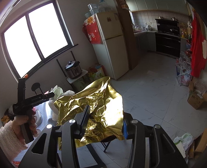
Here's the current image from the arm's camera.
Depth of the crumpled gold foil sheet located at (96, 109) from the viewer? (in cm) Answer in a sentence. The range from the camera to the crumpled gold foil sheet located at (96, 109) is 11.5 cm.
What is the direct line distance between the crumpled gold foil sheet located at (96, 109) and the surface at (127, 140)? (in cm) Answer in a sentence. Measured point to point, the crumpled gold foil sheet located at (96, 109) and the surface at (127, 140) are 93.5 cm apart.
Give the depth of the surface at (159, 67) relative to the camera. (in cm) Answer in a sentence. The camera sees the surface at (159, 67) at a depth of 158.5 cm.
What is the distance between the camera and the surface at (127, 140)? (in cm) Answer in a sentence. The distance between the camera and the surface at (127, 140) comes out to 75.2 cm.
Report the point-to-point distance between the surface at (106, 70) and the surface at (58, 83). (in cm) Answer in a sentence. The surface at (58, 83) lies at a distance from the surface at (106, 70) of about 108.2 cm.
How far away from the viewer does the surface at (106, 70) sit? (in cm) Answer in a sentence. From the lens, the surface at (106, 70) is about 170.0 cm away.
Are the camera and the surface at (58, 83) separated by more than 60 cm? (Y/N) Y
